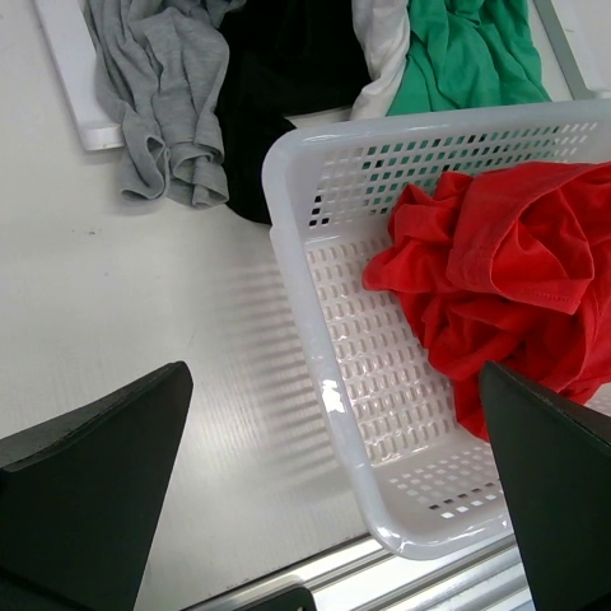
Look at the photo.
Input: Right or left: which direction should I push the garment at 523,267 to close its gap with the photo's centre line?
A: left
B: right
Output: A
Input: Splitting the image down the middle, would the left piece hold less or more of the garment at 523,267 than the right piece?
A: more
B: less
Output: B
